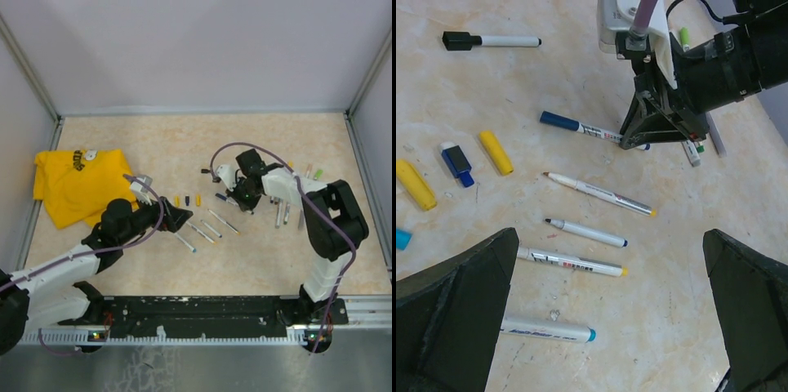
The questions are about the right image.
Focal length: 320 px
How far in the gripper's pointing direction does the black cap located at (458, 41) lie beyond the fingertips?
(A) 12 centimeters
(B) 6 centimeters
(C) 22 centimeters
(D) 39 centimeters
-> (C) 22 centimeters
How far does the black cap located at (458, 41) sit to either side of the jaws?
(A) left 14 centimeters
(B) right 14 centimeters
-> (A) left 14 centimeters
